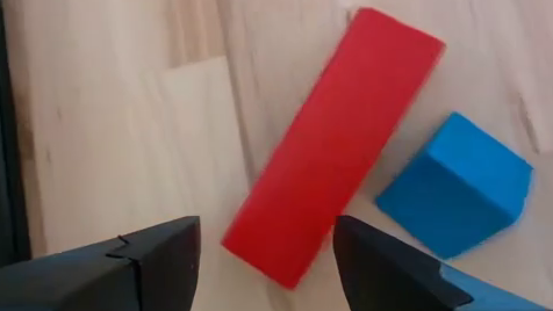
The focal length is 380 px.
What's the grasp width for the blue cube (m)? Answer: 0.032 metres, roughly.
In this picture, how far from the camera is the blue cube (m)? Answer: Its depth is about 0.105 metres.
